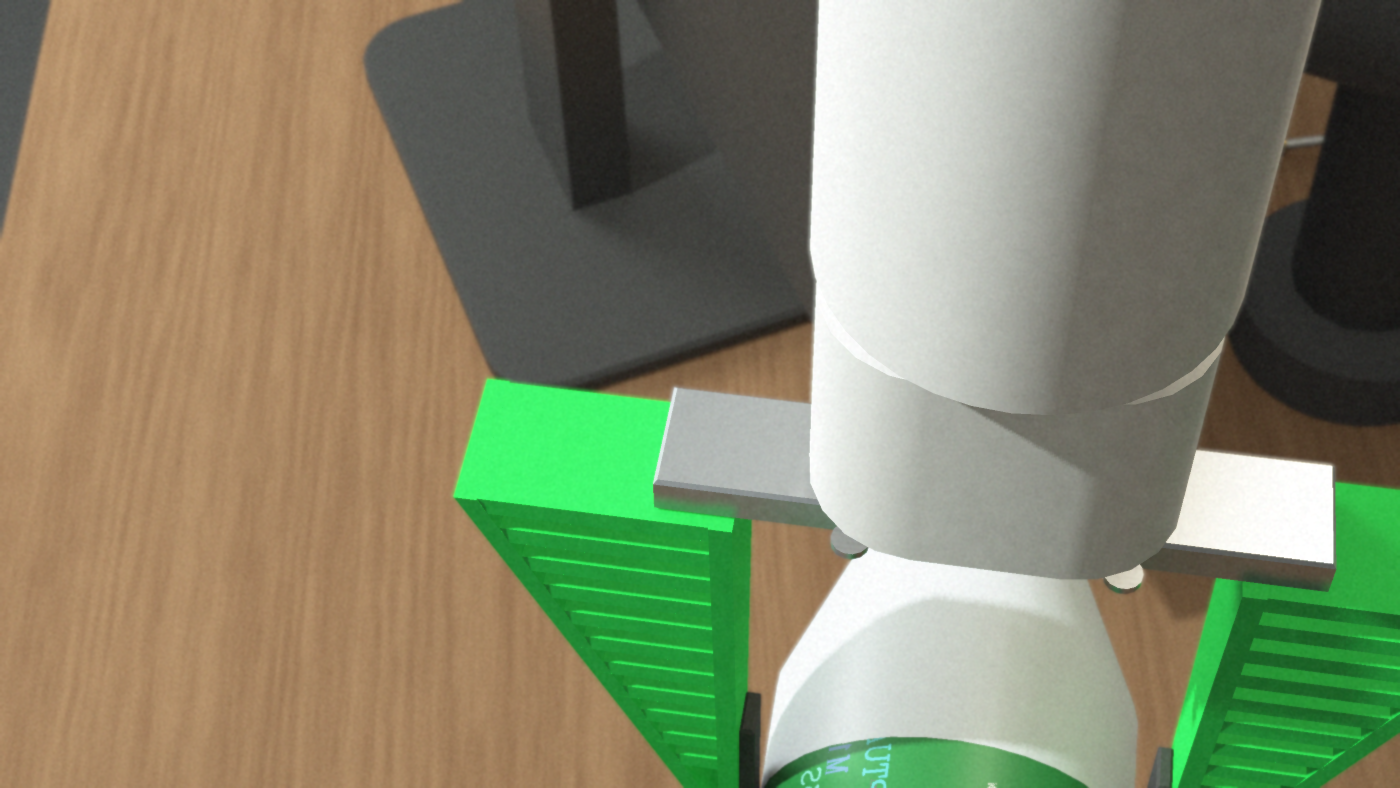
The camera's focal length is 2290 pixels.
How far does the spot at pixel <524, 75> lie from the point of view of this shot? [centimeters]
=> 92.0 centimetres
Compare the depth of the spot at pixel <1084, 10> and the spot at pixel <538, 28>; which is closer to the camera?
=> the spot at pixel <1084, 10>
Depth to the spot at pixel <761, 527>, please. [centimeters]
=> 82.4 centimetres
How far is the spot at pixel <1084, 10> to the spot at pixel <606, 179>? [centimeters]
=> 70.7 centimetres
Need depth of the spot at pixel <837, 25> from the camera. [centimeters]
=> 22.4 centimetres
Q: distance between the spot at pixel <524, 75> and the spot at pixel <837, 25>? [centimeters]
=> 70.7 centimetres
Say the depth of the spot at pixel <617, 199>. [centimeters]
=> 91.3 centimetres
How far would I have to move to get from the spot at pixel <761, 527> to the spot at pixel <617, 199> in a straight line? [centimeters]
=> 16.3 centimetres
